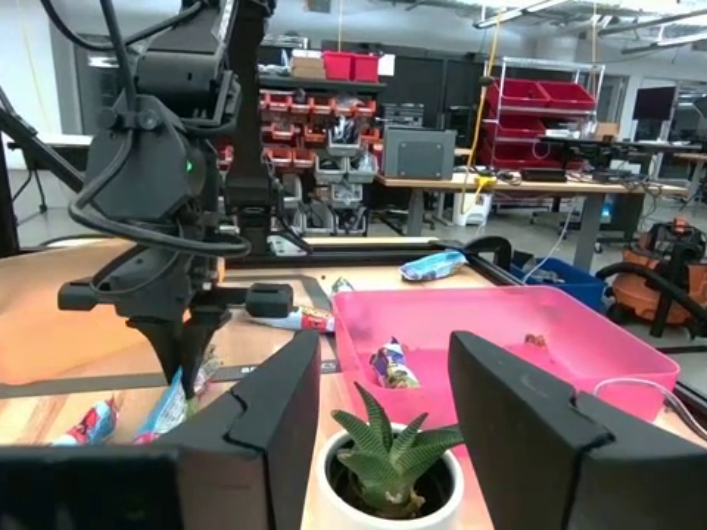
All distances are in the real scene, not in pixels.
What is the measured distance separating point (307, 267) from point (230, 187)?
174mm

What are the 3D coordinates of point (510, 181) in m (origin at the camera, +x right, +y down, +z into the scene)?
(0.845, -0.450, 2.600)

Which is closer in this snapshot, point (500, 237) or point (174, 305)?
point (174, 305)

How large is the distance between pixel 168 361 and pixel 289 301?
113 millimetres

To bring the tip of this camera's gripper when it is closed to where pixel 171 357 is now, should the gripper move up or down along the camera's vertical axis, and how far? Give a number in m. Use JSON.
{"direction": "down", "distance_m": 0.056}

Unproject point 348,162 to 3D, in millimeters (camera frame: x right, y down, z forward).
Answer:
(-28, -501, 2337)

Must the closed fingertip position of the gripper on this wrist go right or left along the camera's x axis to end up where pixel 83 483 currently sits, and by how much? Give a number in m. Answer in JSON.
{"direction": "left", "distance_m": 0.027}

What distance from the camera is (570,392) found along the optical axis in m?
0.07

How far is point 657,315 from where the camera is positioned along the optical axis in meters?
2.62

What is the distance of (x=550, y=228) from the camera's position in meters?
4.49

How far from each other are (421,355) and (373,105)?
2.02m

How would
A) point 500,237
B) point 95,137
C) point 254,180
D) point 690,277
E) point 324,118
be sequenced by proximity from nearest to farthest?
point 95,137, point 254,180, point 500,237, point 324,118, point 690,277

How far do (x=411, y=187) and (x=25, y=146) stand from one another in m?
1.92

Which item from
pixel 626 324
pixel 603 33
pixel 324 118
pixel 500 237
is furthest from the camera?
pixel 603 33

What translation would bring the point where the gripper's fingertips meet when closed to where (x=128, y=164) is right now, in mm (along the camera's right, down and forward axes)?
(-144, -80, 175)

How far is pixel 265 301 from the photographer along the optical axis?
1.208ft

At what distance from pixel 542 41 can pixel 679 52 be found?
148.1cm

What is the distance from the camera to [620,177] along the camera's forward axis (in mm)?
3026

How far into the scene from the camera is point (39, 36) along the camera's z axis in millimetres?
4165

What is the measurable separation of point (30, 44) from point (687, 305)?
5.38m

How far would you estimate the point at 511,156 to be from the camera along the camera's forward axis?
4.66 metres

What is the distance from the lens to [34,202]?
4.40 meters

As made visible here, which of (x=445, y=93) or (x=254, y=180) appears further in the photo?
(x=445, y=93)

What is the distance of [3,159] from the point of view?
2.086 ft

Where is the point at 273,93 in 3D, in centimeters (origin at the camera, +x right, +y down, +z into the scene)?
(-38.4, -81.6, 225.5)

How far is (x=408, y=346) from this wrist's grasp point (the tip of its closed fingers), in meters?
0.42

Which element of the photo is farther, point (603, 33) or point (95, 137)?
point (603, 33)
